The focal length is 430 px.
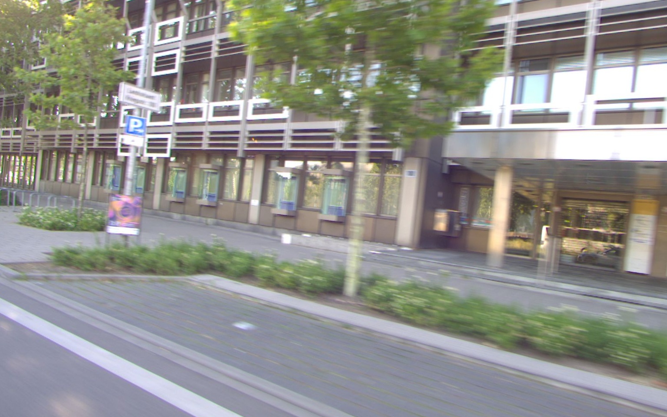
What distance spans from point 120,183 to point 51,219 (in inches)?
526

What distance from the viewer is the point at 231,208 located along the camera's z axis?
20263 millimetres

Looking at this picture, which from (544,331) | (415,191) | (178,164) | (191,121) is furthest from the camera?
(178,164)

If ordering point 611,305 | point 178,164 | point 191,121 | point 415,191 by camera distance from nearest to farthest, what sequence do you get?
point 611,305, point 415,191, point 191,121, point 178,164

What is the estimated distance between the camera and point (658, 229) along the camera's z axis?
12945 millimetres

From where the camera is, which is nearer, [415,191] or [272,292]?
[272,292]

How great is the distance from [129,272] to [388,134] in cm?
546

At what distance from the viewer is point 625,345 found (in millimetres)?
4722

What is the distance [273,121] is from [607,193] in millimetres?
13201

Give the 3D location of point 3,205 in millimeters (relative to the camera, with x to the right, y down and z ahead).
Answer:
(-15619, -100, 21238)

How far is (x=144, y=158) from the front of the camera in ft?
84.1

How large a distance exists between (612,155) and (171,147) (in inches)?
737

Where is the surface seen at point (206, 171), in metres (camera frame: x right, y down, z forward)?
(-6.09, -1.71, 21.06)

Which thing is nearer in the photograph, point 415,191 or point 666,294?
point 666,294

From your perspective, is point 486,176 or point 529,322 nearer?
point 529,322

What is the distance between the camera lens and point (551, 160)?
30.9 feet

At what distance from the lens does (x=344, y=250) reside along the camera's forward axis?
14461 mm

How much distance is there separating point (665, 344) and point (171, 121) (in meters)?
21.2

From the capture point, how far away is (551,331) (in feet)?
16.6

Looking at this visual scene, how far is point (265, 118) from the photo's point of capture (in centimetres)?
1781

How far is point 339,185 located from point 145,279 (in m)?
9.76

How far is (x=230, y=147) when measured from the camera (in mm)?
20543

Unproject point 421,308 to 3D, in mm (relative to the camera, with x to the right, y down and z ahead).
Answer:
(1273, 1393, 6098)
